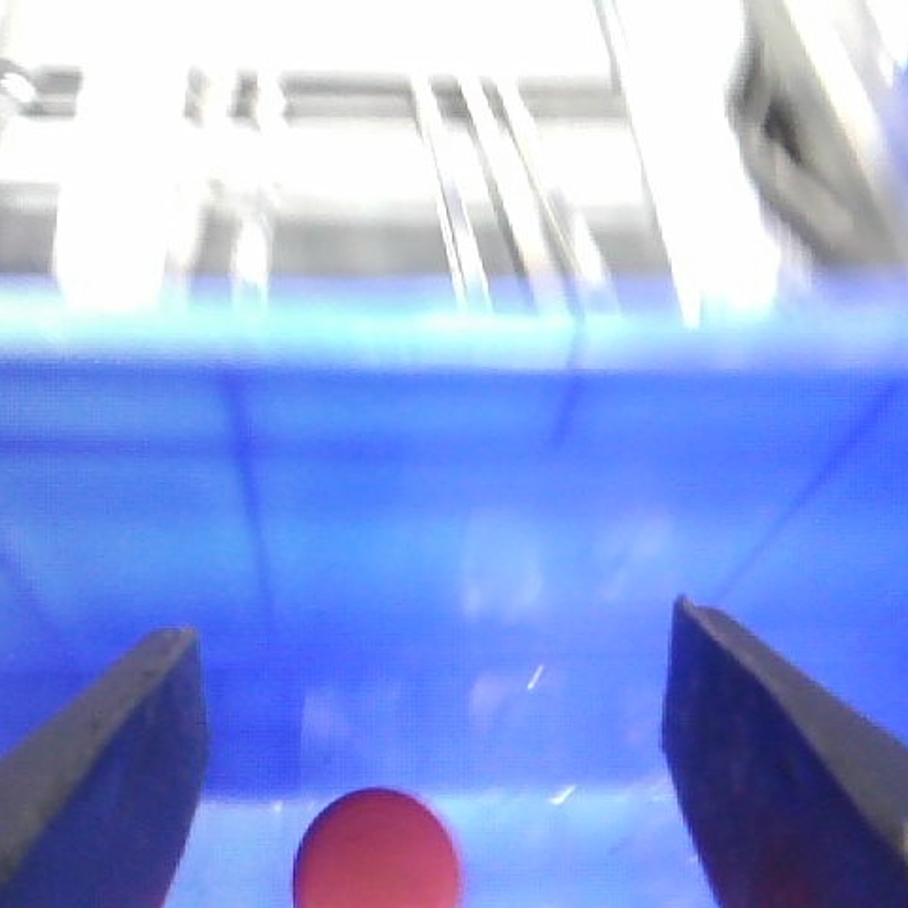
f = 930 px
How far vertically does the red button sit from the gripper's forward line, in the gripper's own frame (m)? 0.10 m down.
Is the red button leftward or rightward of the gripper? Left.
What's the remaining forward stroke to the red button (m)? 0.07 m.
